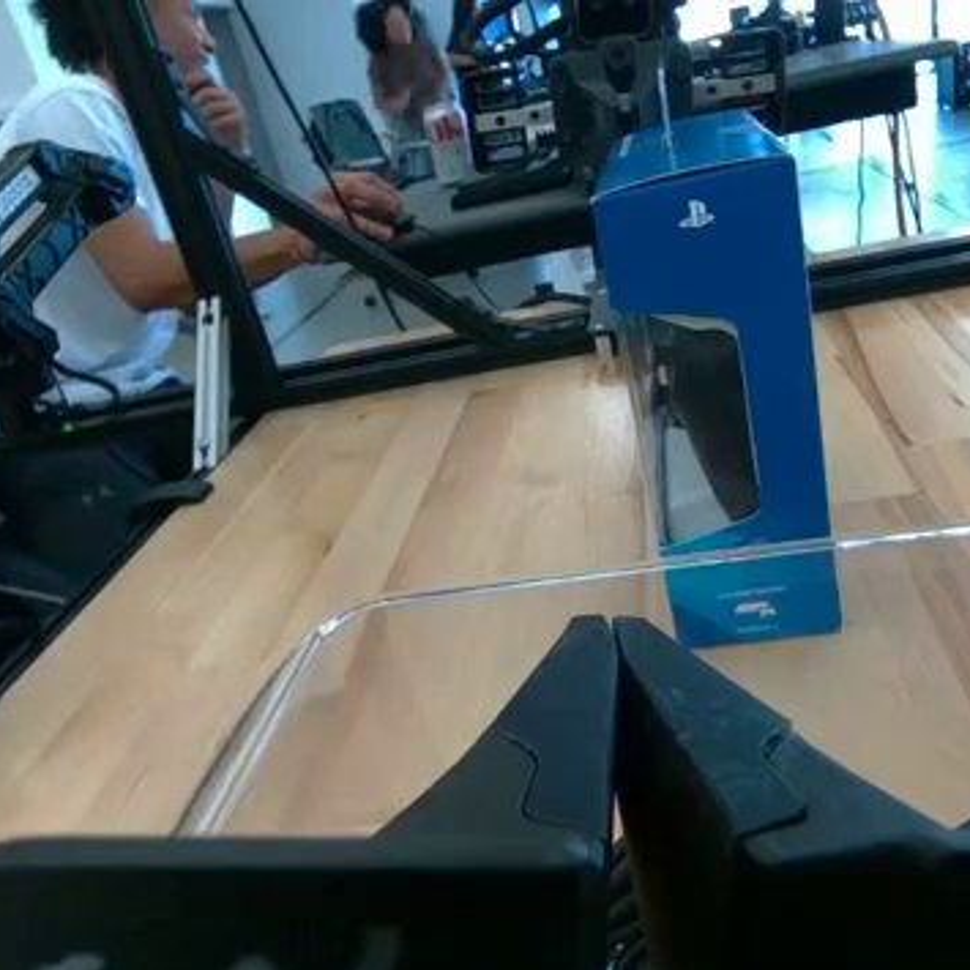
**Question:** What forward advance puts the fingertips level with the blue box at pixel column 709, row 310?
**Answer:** 20.6 cm.

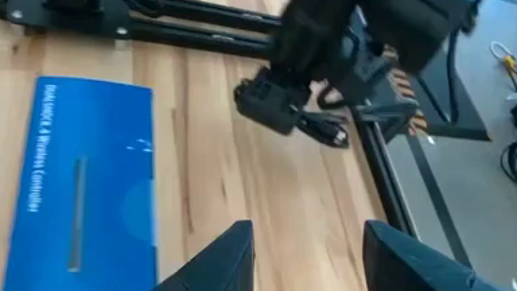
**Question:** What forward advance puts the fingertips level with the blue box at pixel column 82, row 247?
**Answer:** 7.8 cm.

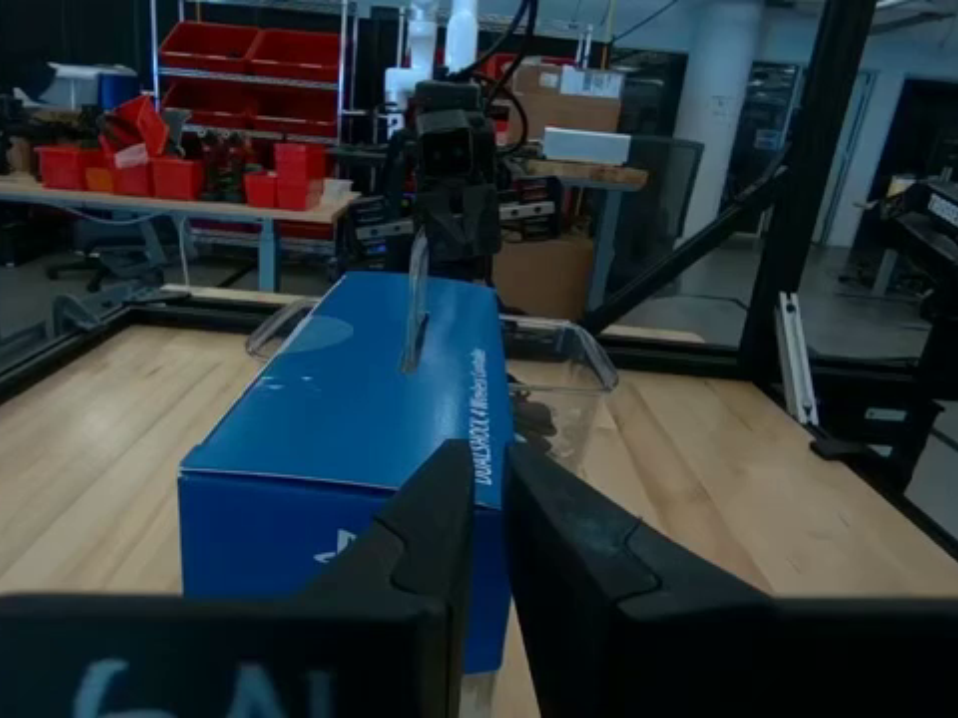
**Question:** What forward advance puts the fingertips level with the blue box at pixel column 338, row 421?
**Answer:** 4.1 cm.

